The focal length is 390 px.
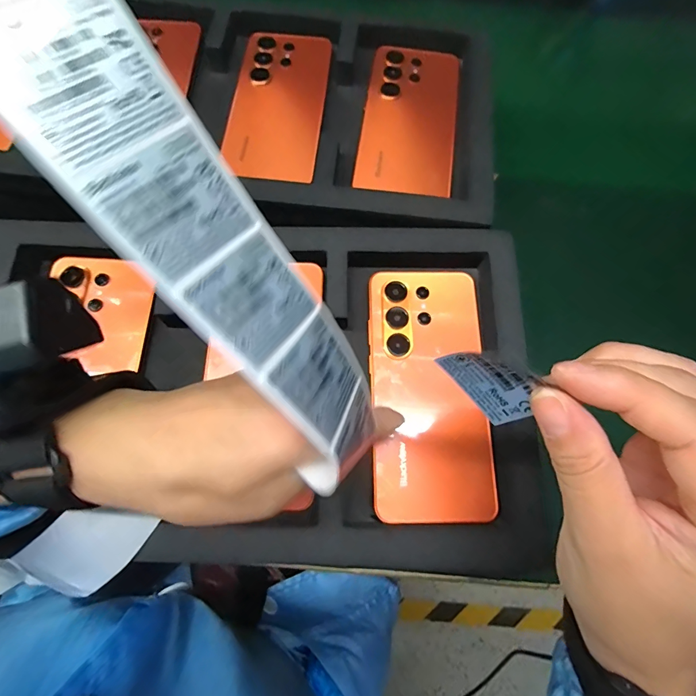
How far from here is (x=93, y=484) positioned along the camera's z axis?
14.8 centimetres

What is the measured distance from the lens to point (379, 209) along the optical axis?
0.928 ft

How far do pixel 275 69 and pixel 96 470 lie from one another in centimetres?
35.5

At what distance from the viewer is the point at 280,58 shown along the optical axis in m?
0.347

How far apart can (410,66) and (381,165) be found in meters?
0.113

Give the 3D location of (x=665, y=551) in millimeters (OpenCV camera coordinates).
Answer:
(97, 62, 117)

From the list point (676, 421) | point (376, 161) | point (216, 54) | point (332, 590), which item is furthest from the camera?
point (332, 590)

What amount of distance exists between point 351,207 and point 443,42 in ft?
0.665

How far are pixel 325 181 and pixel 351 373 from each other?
189 millimetres

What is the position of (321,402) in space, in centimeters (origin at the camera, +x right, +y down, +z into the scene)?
(-0.9, 2.0, 14.0)

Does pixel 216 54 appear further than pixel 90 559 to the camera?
Yes

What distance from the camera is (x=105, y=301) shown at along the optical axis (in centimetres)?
27.4

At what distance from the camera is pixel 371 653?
1.330 ft

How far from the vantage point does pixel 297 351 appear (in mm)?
138

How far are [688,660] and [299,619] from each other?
340 mm

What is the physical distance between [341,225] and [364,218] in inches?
0.70

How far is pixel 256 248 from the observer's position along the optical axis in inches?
5.36

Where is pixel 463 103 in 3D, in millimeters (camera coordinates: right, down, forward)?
(96, -205, 323)

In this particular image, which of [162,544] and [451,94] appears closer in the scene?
[162,544]

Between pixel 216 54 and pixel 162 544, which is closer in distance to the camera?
pixel 162 544

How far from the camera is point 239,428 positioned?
15.7cm

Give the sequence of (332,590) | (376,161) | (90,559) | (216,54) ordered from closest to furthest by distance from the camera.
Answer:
(90,559)
(376,161)
(216,54)
(332,590)

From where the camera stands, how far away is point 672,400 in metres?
0.111
